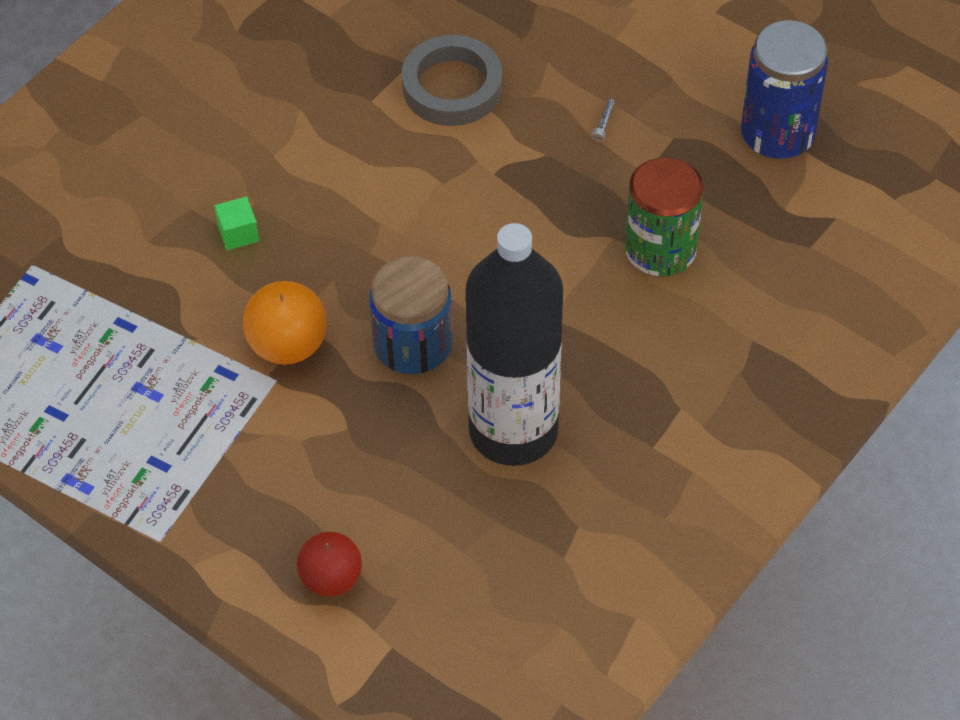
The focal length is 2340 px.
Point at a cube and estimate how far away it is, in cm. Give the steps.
Position in the image: (236, 223)
Endpoints: (230, 201), (242, 245)
Apparent size = sqrt((242 - 230)^2 + (245 - 201)^2) = 46 px
Actual size ≈ 4.6 cm
Distance from the camera = focal length * actual size / apparent size = 2340 * 4.6 / 46 = 234.0 cm
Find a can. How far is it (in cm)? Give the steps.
Position in the image: (663, 216)
Endpoints: (656, 275), (669, 158)
Apparent size = sqrt((669 - 656)^2 + (275 - 158)^2) = 118 px
Actual size ≈ 12.4 cm
Distance from the camera = focal length * actual size / apparent size = 2340 * 12.4 / 118 = 245.9 cm
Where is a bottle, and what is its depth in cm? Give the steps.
Position in the image: (514, 350)
Endpoints: (467, 344), (560, 344)
Apparent size = 560 - 467 = 93 px
Actual size ≈ 8.5 cm
Distance from the camera = focal length * actual size / apparent size = 2340 * 8.5 / 93 = 213.9 cm
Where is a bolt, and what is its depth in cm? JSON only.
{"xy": [599, 131], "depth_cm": 249.0}
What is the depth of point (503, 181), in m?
2.472
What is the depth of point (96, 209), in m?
2.456
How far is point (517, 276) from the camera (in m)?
2.059
